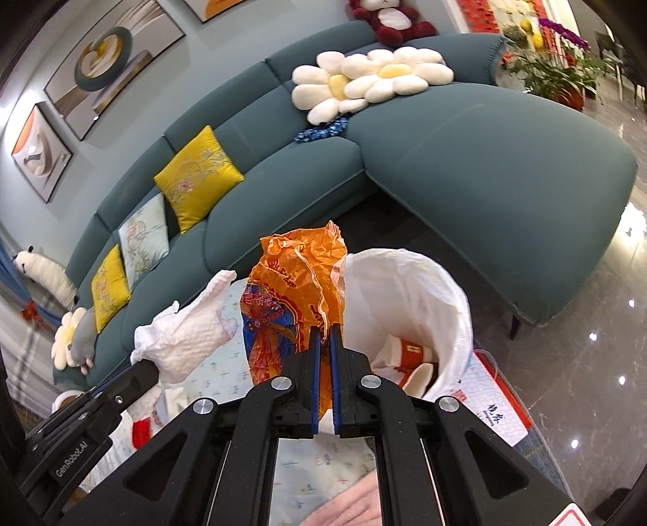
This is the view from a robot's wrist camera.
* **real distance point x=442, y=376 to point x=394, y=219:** 92.2 cm
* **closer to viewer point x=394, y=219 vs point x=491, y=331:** point x=491, y=331
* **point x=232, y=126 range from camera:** 110.4 cm
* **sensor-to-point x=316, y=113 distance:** 104.8 cm
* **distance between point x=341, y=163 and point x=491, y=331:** 72.5 cm
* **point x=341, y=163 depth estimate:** 80.7 cm
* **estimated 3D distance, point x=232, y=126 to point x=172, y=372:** 134.3 cm
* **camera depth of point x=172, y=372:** 13.0 cm
